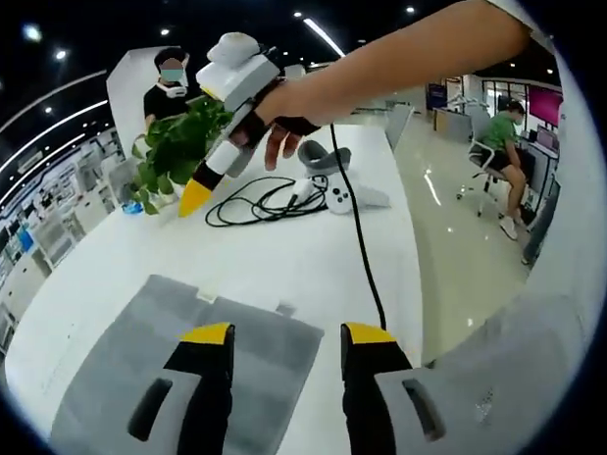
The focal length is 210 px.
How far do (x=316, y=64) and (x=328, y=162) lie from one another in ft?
20.957

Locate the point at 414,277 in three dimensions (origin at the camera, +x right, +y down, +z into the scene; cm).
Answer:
(16.4, 7.2, 26.9)

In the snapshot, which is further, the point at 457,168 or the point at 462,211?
the point at 457,168

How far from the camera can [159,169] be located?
1.387 ft

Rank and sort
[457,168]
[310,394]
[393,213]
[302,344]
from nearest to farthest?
1. [310,394]
2. [302,344]
3. [393,213]
4. [457,168]

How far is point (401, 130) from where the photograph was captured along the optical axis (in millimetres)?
756

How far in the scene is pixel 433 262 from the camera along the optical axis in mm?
1328

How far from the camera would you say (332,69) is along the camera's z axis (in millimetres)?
146

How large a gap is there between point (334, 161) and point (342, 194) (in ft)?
0.550

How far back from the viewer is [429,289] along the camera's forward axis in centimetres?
116.5

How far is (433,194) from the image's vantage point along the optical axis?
2.025 metres

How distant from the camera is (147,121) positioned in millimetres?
1044

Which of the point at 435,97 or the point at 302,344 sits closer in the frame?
the point at 302,344

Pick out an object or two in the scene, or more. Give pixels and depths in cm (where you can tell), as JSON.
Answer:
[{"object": "coiled black cable", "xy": [264, 200]}, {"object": "cord", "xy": [362, 247]}, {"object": "potted green plant", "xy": [176, 149], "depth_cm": 41.6}, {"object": "white table", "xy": [283, 257], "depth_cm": 34.0}, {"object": "grey towel", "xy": [136, 356]}]

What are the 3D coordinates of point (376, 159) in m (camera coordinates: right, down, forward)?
(0.257, -0.241, 0.678)

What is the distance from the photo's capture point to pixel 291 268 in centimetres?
31.9

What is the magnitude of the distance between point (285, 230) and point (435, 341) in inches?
44.67

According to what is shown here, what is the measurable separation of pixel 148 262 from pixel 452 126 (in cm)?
605.3
